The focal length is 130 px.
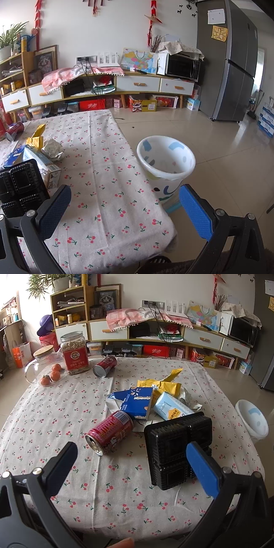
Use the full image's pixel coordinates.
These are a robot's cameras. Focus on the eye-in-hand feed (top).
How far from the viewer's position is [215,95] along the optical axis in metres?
1.329

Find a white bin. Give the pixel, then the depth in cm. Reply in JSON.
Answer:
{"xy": [165, 166], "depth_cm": 51.0}

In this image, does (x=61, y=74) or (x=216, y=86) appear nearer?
(x=61, y=74)

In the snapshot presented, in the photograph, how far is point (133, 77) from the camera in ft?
4.027

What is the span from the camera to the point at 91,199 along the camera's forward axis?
224 mm

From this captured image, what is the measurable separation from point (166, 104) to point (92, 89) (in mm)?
902

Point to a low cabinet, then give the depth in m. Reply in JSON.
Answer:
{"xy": [140, 84], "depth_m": 1.293}

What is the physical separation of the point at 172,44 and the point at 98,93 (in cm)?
94.2

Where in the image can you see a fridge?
(228, 63)

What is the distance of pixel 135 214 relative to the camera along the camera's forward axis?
8.41 inches

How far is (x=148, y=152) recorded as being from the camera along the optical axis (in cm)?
47.2

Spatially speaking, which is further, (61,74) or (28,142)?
(61,74)

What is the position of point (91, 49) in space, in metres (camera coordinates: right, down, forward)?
(-0.482, -1.001, 1.148)

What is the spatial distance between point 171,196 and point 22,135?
62.5cm

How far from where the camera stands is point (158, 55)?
4.321 feet

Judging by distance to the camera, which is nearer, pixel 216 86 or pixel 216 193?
pixel 216 193

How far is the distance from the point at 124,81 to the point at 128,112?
33.6cm

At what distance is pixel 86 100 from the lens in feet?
4.186

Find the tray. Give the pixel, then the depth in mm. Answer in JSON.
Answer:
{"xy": [17, 187], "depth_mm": 135}

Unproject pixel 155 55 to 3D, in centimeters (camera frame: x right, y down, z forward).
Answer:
(24.3, -97.4, 132.7)

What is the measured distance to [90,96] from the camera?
1.280 m
